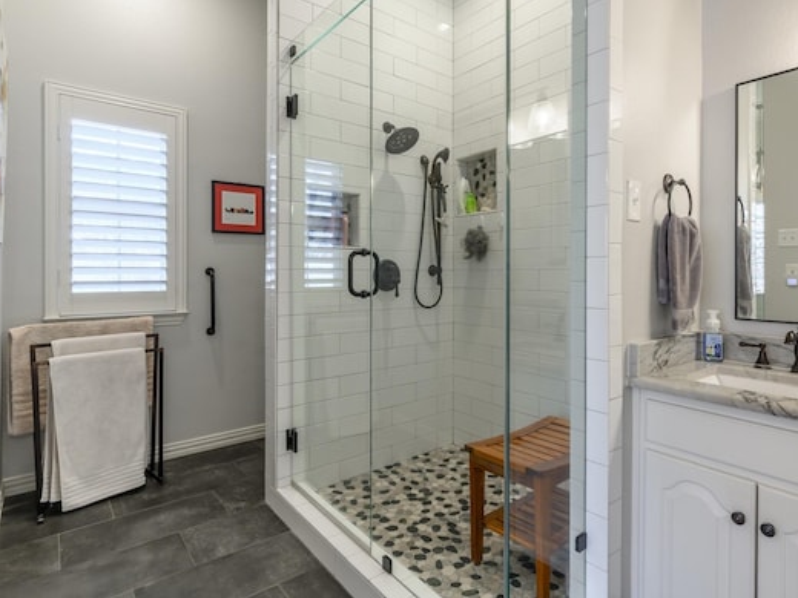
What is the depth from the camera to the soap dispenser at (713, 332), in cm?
180.8
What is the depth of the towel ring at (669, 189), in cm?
171.9
